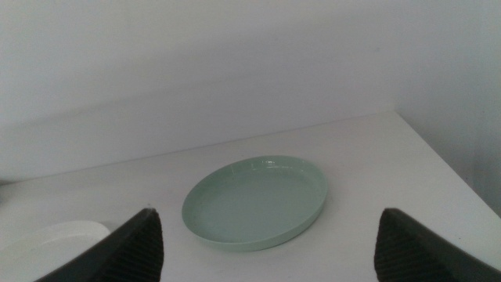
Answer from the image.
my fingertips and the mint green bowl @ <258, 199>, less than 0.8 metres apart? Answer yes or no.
Yes

